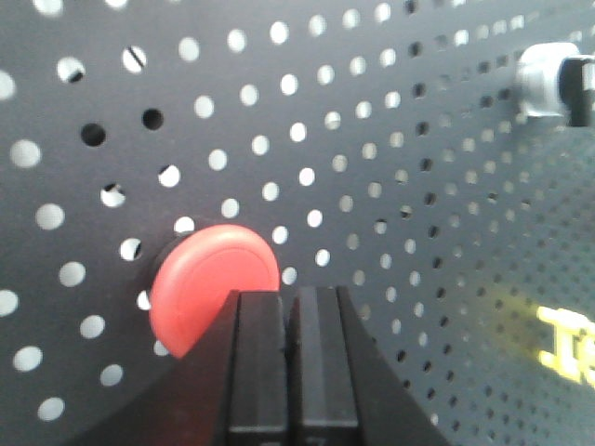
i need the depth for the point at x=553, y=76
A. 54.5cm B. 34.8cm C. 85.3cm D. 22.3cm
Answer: D.
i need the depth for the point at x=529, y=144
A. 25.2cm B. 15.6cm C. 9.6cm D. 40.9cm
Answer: A.
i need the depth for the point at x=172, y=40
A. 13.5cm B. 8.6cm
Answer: A.
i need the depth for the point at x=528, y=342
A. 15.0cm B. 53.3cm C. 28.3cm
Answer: C.
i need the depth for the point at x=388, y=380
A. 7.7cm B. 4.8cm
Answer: A.
